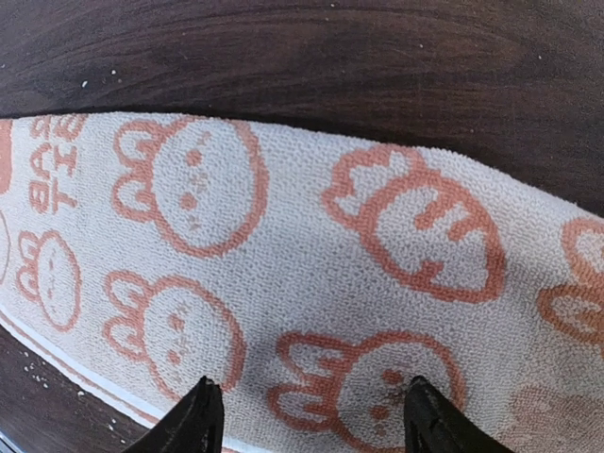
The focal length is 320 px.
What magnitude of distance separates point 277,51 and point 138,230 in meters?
0.083

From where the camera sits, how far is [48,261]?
120mm

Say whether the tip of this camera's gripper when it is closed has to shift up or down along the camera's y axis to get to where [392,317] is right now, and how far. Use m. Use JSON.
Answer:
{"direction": "up", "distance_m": 0.027}

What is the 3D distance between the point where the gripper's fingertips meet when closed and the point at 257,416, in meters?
0.025

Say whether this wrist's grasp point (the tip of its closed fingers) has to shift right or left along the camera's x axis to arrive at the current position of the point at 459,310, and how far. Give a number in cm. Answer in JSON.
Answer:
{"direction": "right", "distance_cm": 4.3}

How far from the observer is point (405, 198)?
0.086m

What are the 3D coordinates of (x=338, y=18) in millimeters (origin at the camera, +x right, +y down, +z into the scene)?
(11, -75, 99)

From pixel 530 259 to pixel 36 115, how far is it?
0.237 m

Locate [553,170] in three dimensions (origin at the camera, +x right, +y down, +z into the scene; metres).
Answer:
(0.085, -0.019, 0.086)

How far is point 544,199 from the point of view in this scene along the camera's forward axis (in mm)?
73

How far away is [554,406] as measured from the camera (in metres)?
0.075

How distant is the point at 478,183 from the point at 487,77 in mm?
42

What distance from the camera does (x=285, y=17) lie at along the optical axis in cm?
10.3

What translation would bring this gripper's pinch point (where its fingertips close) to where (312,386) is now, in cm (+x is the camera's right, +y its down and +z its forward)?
(0.0, -0.2, 0.3)

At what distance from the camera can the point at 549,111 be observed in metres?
0.085

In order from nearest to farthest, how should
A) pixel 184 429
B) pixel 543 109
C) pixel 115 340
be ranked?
pixel 184 429 → pixel 543 109 → pixel 115 340

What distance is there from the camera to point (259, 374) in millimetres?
100

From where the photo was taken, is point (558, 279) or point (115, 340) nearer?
point (558, 279)

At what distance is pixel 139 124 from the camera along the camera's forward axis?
0.105 meters

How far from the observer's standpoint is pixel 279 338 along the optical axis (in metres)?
0.097

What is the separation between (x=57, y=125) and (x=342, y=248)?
0.470 ft

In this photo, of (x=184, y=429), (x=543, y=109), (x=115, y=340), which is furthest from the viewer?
(x=115, y=340)

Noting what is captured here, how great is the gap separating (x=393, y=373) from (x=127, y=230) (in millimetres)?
106

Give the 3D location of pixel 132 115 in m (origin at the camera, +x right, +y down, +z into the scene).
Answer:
(-0.067, -0.042, 0.106)

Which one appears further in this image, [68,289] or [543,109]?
[68,289]

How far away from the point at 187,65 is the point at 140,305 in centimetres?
9.5
